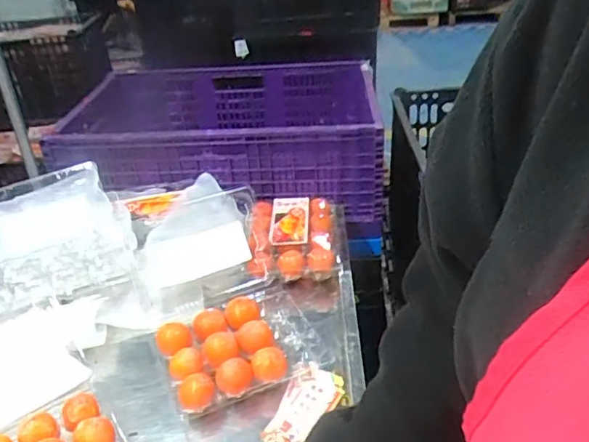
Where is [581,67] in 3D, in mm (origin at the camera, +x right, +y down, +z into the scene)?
(103, -55, 203)

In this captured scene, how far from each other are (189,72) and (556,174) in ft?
3.506

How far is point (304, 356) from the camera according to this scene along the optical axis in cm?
71.1

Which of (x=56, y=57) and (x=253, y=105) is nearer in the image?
(x=253, y=105)

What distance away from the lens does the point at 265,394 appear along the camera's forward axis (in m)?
0.660

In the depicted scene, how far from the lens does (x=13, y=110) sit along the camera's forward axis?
875 millimetres

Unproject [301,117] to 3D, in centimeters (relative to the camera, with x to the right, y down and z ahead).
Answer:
(1.6, -24.8, 135.9)

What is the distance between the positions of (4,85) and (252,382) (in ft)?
1.906

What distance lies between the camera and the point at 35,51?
1665 mm

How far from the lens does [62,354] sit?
70.0cm

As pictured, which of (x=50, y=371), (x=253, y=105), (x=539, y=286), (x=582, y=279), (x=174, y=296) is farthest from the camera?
(x=253, y=105)

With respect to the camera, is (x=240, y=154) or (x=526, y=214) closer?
(x=526, y=214)

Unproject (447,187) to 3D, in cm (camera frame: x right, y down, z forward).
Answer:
(8.3, -1.8, 30.7)

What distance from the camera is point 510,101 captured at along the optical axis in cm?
25.8

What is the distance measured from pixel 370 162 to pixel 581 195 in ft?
2.633

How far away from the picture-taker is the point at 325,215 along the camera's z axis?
3.037 feet

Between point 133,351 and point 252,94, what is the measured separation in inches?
28.24

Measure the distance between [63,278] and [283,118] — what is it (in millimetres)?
738

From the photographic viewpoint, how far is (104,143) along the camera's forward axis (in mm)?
939

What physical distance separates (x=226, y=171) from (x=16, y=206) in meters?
0.338

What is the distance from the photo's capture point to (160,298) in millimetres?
806

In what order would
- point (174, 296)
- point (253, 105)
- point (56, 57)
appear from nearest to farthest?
point (174, 296) < point (253, 105) < point (56, 57)

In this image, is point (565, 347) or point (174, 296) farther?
point (174, 296)
